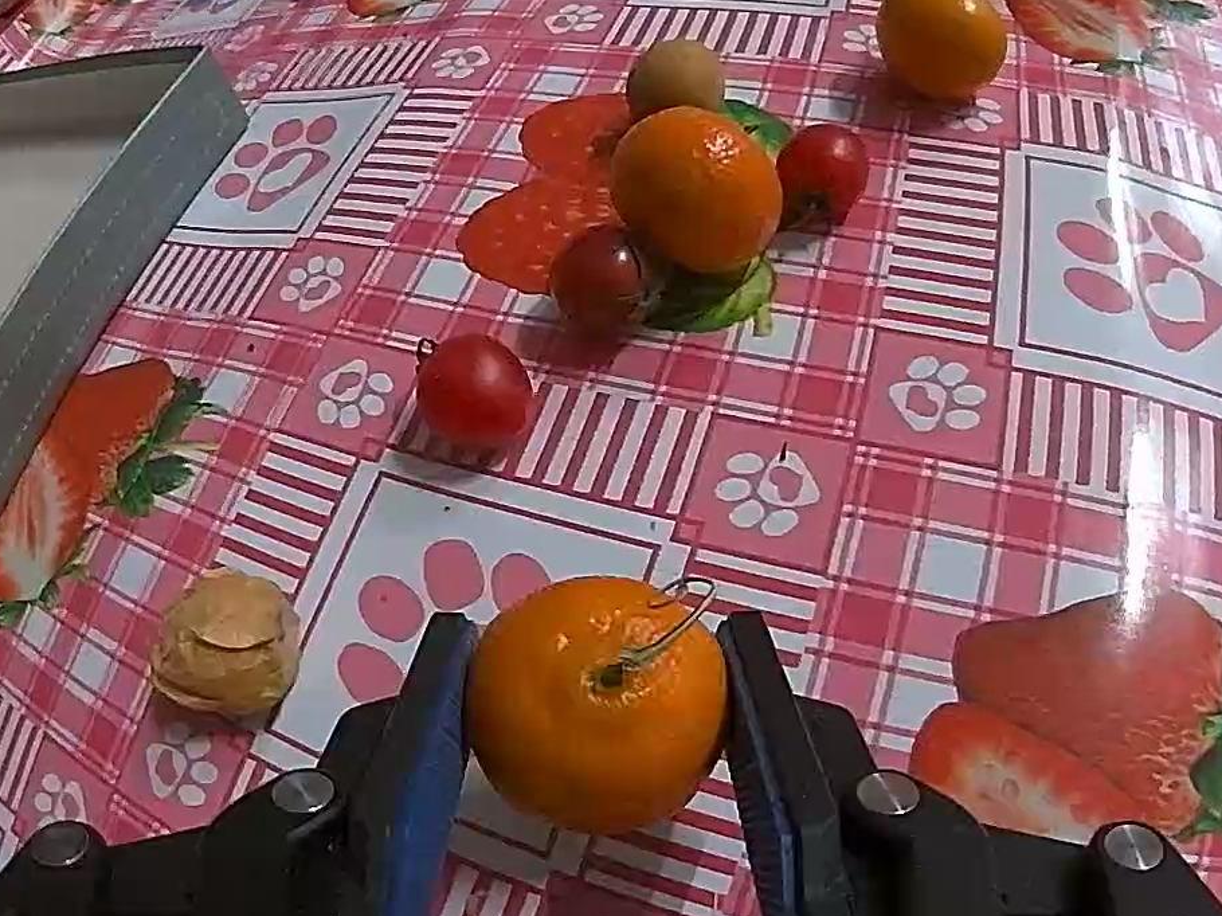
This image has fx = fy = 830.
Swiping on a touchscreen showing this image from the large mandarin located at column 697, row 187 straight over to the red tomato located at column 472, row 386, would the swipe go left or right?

left

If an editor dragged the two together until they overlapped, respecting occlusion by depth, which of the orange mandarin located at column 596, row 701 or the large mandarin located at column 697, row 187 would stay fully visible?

the orange mandarin

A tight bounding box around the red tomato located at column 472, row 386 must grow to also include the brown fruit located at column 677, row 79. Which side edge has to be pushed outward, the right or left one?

right

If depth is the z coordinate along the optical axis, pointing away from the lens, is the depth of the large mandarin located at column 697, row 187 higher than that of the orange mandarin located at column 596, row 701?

yes

